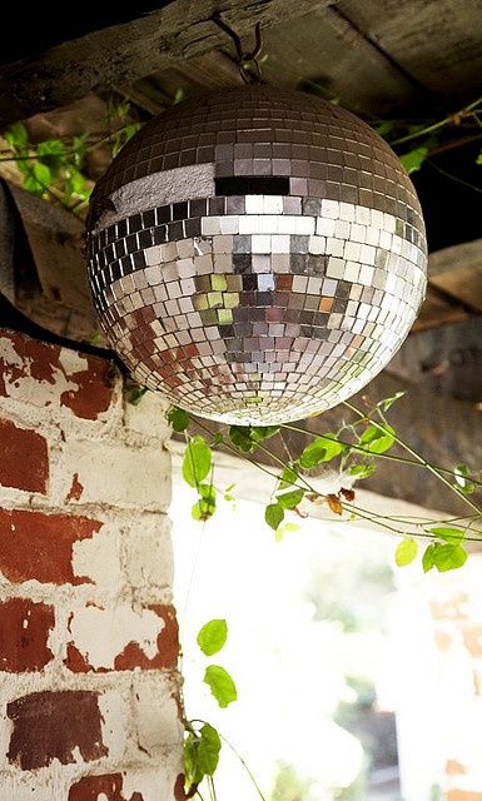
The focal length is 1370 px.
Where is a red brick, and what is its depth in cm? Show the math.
Position in the image: (55, 729)
Edge pixels: (10, 737), (100, 721)
Apparent span = sqrt((100 - 10)^2 + (737 - 721)^2) = 91 px
True span ≈ 8.3 cm
Distance from the camera = focal length * true span / apparent span = 1370 * 8.3 / 91 = 125.0 cm
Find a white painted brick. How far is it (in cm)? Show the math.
Position in the image: (114, 473)
Edge pixels: (51, 466), (170, 482)
Apparent span = sqrt((170 - 51)^2 + (482 - 466)^2) = 120 px
True span ≈ 12.1 cm
Distance from the camera = focal length * true span / apparent span = 1370 * 12.1 / 120 = 138.1 cm
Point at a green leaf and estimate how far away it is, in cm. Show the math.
Position in the image: (200, 754)
Edge pixels: (193, 784), (208, 724)
Apparent span = sqrt((208 - 193)^2 + (784 - 724)^2) = 62 px
True span ≈ 6.2 cm
Distance from the camera = focal length * true span / apparent span = 1370 * 6.2 / 62 = 137.0 cm
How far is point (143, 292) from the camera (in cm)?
106.4
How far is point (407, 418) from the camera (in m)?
1.93
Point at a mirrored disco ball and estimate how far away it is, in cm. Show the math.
Position in the image: (257, 255)
Edge pixels: (87, 250), (425, 258)
Apparent span = sqrt((425 - 87)^2 + (258 - 250)^2) = 338 px
True span ≈ 26.0 cm
Distance from the camera = focal length * true span / apparent span = 1370 * 26.0 / 338 = 105.4 cm
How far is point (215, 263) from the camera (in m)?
1.03
